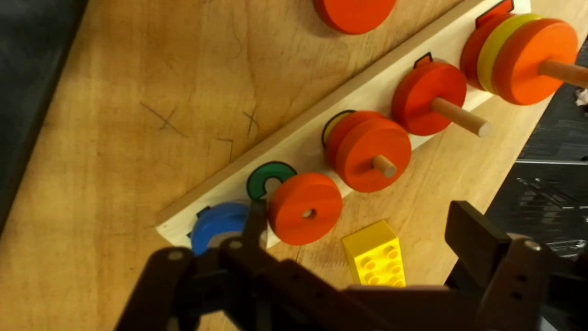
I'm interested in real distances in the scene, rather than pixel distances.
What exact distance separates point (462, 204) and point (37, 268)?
207 millimetres

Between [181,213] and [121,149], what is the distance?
4.0 cm

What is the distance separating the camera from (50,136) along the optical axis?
0.459ft

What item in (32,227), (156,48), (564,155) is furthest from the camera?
(564,155)

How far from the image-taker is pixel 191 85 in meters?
0.15

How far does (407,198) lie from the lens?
225mm

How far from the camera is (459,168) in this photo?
0.23 metres

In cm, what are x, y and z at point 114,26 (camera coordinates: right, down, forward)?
(-6.8, -5.3, 12.7)

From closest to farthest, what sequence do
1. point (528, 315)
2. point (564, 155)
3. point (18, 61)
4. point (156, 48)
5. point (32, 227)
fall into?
point (528, 315) < point (18, 61) < point (156, 48) < point (32, 227) < point (564, 155)

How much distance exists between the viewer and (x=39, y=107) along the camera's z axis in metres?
0.12

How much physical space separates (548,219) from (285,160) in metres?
1.65

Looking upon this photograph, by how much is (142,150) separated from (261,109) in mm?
58

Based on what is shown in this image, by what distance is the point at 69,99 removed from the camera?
13.5 centimetres

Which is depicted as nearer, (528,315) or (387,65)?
(528,315)

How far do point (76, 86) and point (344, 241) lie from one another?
0.17 meters

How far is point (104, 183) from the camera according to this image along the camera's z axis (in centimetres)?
15.7

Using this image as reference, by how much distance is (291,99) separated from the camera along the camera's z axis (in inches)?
6.46

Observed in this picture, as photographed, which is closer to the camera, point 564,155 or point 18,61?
point 18,61

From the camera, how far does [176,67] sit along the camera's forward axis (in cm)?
14.1

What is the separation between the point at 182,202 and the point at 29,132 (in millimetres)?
68

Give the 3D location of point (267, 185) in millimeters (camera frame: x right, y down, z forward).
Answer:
(-14, 9, 170)

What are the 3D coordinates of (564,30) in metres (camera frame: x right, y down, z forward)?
(0.112, -0.057, 0.141)
